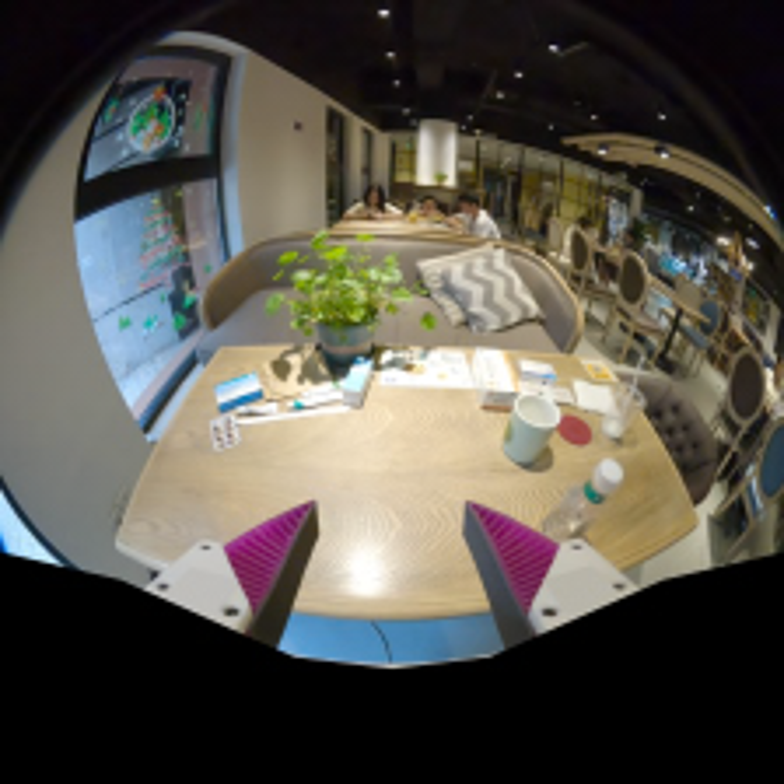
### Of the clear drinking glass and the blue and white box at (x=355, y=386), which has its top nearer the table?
the blue and white box

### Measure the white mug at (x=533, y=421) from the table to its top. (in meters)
about 0.097 m

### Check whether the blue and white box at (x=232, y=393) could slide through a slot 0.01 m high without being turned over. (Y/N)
N

